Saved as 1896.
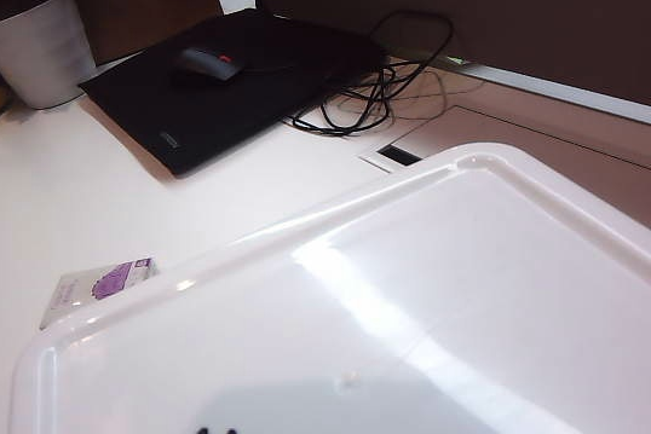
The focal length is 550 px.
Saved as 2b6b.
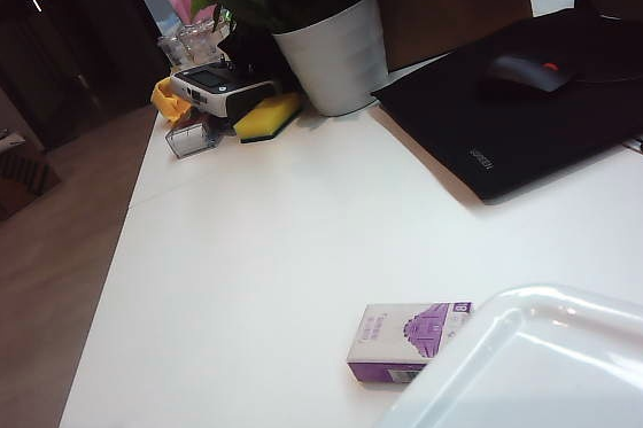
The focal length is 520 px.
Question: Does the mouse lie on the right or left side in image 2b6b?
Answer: right

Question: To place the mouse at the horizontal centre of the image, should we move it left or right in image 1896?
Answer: right

